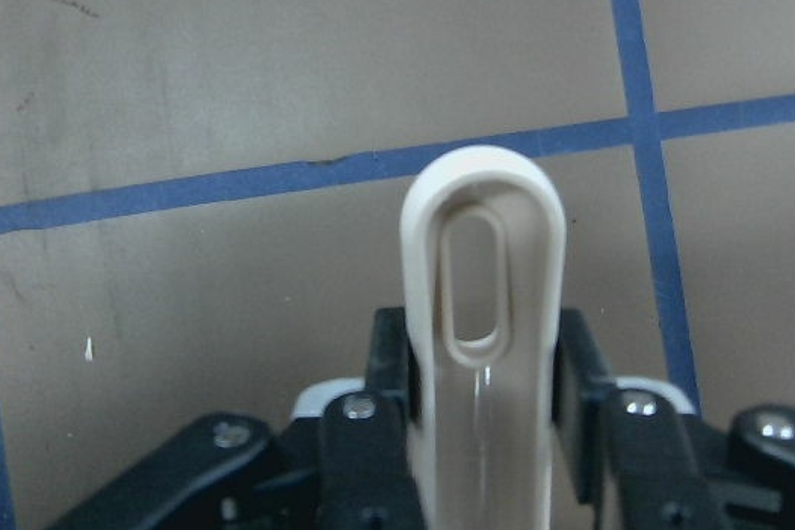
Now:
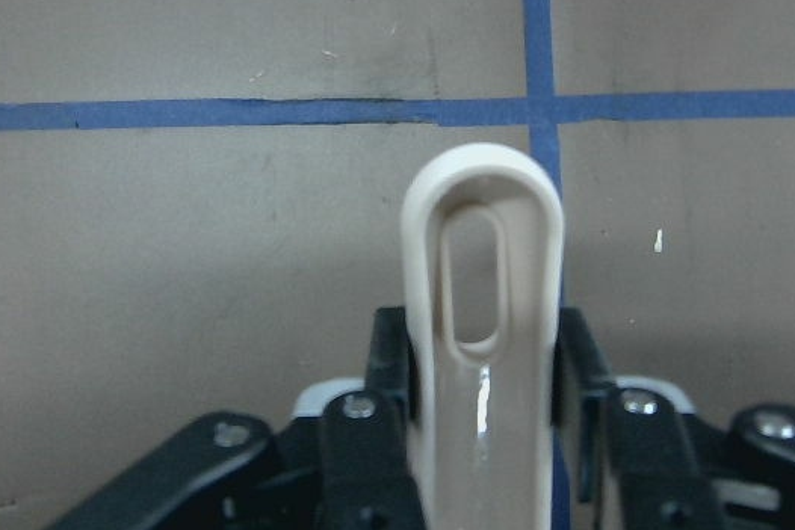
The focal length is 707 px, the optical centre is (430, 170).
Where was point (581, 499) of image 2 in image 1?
on the gripper
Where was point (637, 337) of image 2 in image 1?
[77, 451]
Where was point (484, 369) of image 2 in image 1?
moved
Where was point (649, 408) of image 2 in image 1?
on the gripper
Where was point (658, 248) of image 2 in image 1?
[88, 357]
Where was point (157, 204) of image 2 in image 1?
out of view
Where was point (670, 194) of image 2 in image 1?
[96, 299]
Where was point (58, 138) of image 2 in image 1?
out of view
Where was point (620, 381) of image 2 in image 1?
on the gripper
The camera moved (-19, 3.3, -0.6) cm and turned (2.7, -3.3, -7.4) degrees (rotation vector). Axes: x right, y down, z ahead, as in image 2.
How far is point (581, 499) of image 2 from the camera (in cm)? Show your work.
Same point in image 1: it moves with the camera, so can't triangulate
Estimated depth ≈ 12.4 cm
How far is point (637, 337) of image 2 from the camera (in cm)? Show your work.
Same point in image 1: (77, 451)
Lens distortion: small
Corrected for the turn = (77, 451) rotated by (-2.7, 3.3, 7.4) degrees = (86, 436)
Parallax in x = 86 - 637 = -551 px
Pixels from centre = 86 - 430 = -344 px
Depth = (focal length × move right - pixels from centre × move ahead) / parallax = (707 × (-19) - (-344) × (-0.6)) / (-551) = (-13433 - 206.4) / (-551) = -13639.4 / (-551) = 24.8 cm
